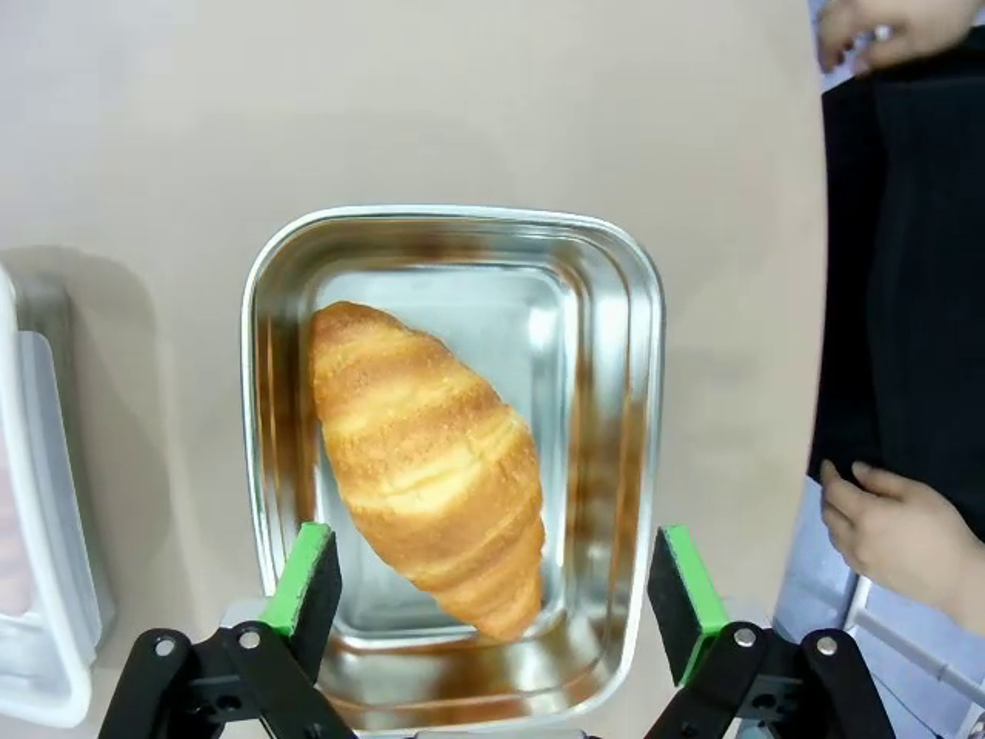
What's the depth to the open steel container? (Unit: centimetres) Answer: 17.8 centimetres.
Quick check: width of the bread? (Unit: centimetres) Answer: 6.6 centimetres.
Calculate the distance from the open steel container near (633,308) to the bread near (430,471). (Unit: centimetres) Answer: 8.4 centimetres.
